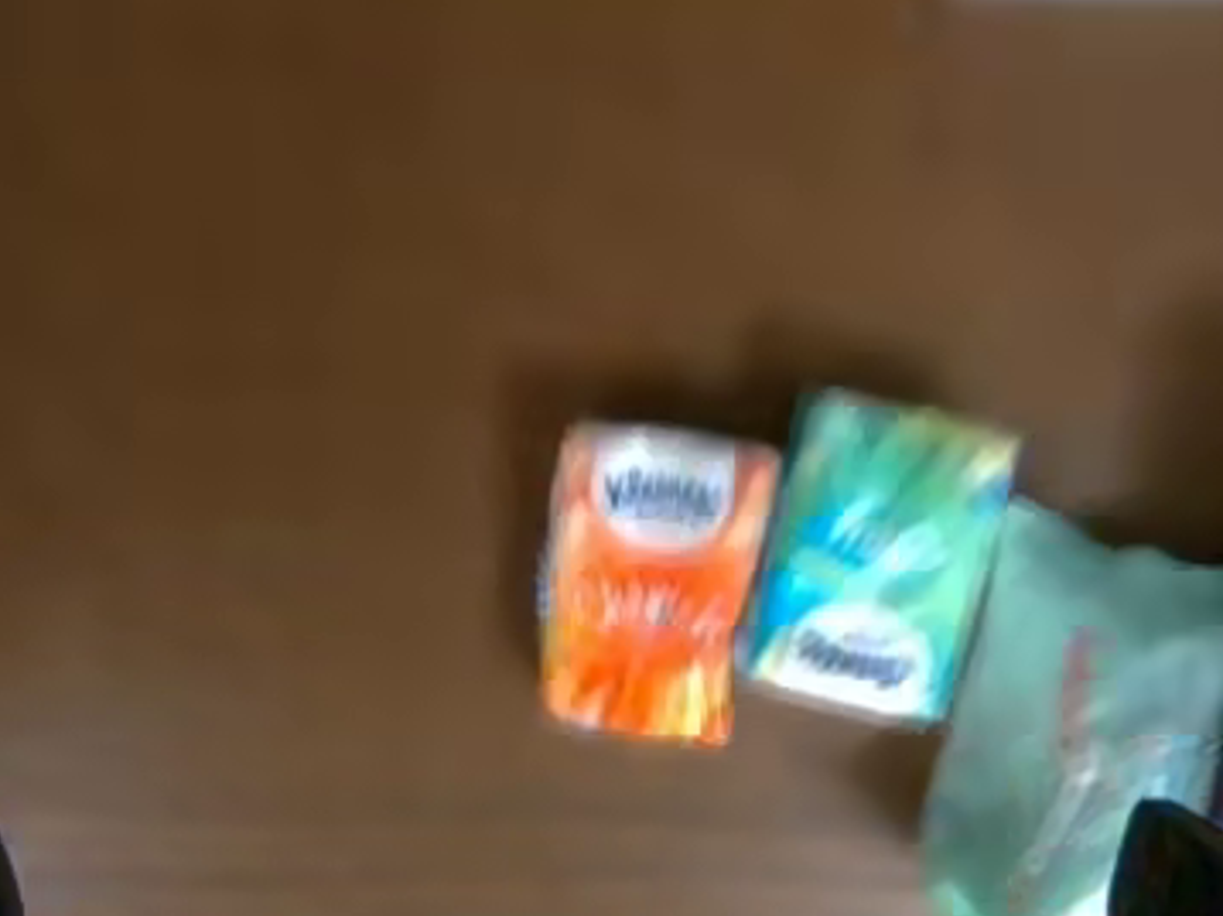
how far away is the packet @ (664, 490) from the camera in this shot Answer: 10.7 in
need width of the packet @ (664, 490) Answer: 1.9 in
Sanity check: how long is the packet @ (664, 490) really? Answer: 3.0 in
